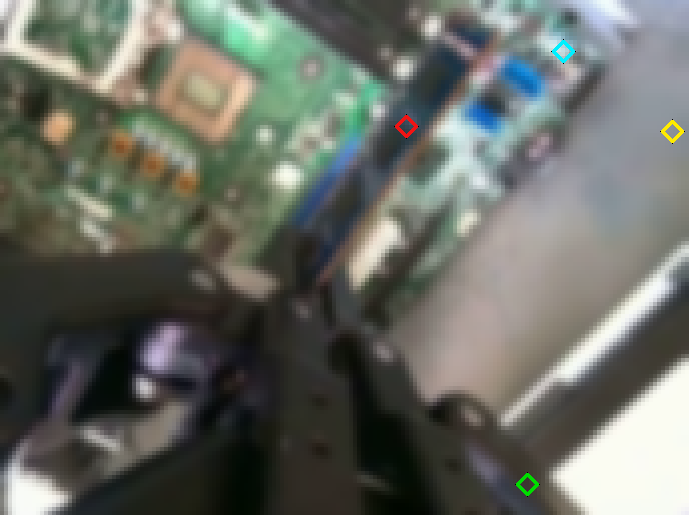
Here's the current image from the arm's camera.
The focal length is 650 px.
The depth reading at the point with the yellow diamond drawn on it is 0.273m.
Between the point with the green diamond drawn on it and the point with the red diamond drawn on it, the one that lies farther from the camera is the point with the red diamond drawn on it.
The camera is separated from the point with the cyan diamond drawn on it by 0.318m.
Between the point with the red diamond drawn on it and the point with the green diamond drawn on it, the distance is 0.077m.
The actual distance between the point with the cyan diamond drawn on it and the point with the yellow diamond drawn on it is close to 0.070m.
